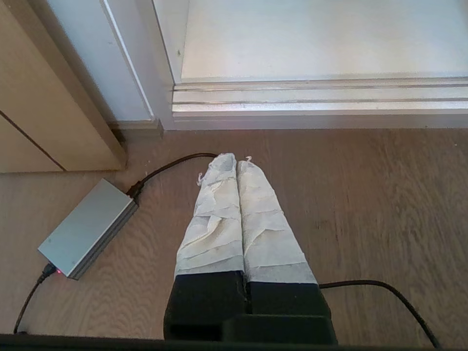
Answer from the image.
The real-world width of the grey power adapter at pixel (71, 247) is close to 108 mm.
